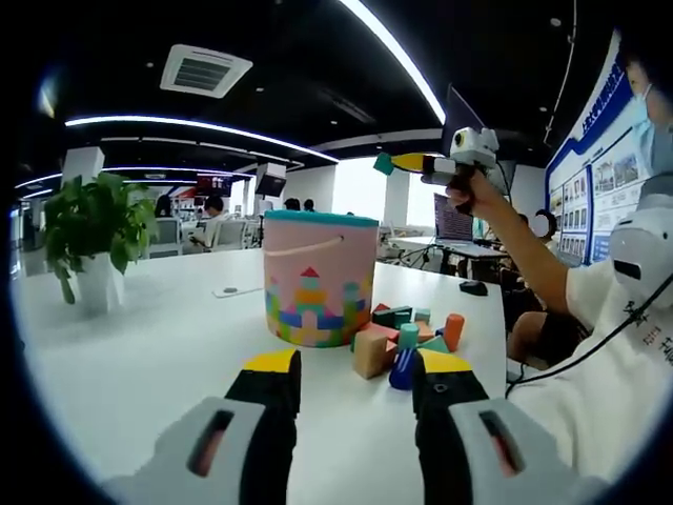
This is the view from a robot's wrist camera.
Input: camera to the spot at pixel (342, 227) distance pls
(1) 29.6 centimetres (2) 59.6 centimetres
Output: 1
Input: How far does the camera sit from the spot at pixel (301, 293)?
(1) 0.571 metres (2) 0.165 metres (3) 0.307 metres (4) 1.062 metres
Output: 3
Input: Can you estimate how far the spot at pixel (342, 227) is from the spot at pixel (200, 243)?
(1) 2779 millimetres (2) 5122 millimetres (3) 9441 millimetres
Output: 1
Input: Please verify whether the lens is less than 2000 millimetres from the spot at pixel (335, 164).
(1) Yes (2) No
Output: 2
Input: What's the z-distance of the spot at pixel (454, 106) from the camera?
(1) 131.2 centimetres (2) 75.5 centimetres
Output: 2
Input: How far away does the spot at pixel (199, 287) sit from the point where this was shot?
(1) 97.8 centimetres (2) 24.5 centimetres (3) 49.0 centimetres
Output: 3
